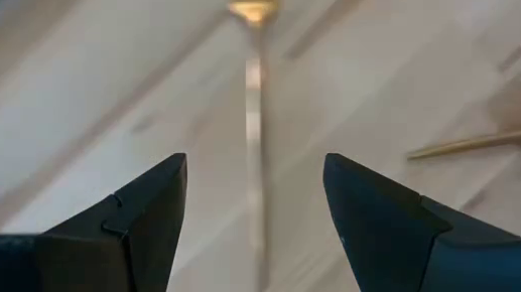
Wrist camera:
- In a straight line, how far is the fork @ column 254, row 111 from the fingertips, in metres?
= 0.089
